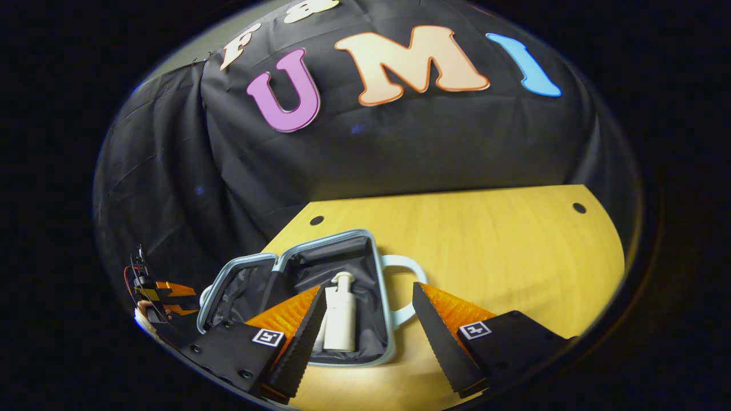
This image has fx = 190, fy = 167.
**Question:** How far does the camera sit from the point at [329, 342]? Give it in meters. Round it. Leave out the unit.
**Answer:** 0.20

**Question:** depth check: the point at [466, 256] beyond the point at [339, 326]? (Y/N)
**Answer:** Y

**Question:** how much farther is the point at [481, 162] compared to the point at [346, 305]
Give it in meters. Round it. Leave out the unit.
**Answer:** 0.16

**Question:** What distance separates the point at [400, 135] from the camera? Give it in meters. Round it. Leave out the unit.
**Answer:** 0.45

